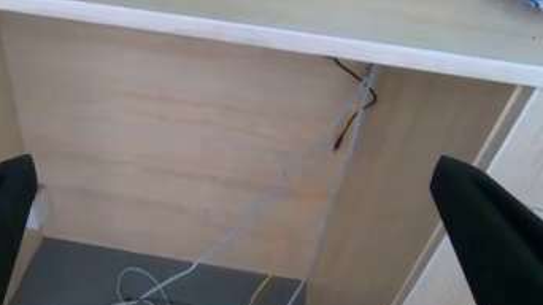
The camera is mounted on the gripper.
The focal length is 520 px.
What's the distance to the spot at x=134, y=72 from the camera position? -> about 0.982 metres
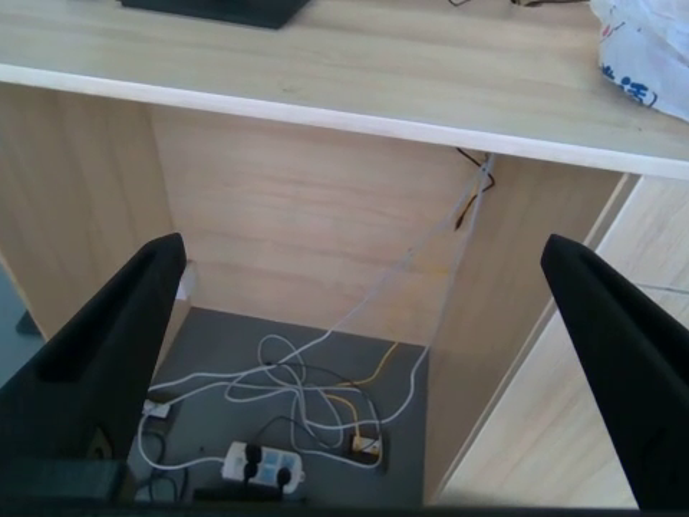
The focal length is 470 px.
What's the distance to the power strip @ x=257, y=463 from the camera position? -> about 1.071 metres
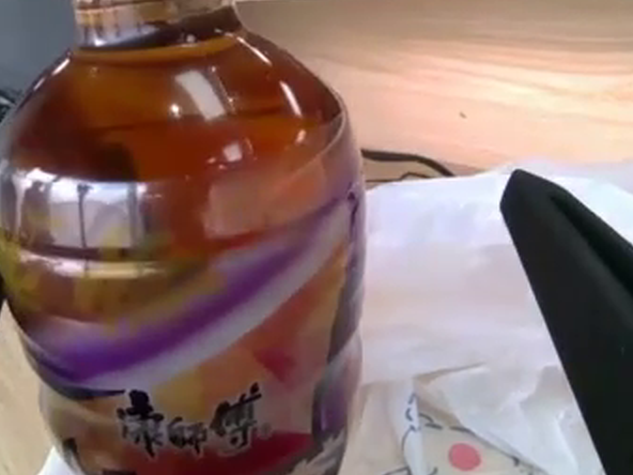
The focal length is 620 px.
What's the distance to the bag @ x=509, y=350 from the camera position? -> about 0.283 metres
